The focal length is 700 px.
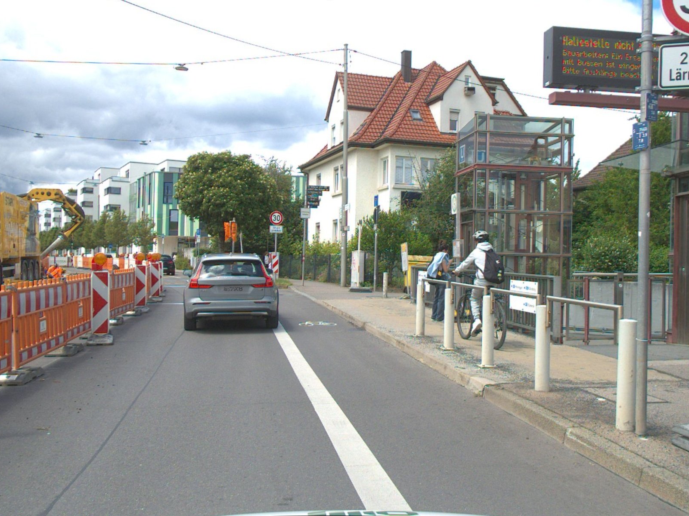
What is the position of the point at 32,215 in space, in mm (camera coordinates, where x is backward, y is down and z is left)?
(-30236, -1802, 13743)

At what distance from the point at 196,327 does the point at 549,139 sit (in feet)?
44.8

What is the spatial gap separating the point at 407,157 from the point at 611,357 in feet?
99.6

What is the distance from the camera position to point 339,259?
34.4 m

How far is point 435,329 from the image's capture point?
1224cm

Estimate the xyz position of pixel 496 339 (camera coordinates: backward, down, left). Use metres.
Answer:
(-10.07, 1.13, -2.19)

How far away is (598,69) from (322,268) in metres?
27.5

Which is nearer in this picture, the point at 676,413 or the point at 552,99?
the point at 676,413

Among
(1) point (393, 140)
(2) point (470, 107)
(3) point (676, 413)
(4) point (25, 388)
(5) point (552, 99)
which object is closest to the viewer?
(3) point (676, 413)

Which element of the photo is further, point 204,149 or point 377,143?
point 204,149

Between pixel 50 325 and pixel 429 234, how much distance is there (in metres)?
21.4

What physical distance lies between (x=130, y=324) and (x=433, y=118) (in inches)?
1150

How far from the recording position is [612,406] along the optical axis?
6190 mm

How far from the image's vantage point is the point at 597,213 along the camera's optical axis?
40.7m

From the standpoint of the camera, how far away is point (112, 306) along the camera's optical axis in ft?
46.8

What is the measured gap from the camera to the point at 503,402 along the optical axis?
6929mm

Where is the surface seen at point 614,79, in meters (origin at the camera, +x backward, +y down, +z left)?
(-7.01, -1.70, -2.70)

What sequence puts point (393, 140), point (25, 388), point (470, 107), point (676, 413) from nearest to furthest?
point (676, 413) < point (25, 388) < point (393, 140) < point (470, 107)

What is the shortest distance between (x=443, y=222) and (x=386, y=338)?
16.8m

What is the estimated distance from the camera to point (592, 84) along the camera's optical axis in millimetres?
7054

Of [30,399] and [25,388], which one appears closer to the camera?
[30,399]

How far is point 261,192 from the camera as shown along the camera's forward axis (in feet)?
134

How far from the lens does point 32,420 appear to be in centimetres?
619
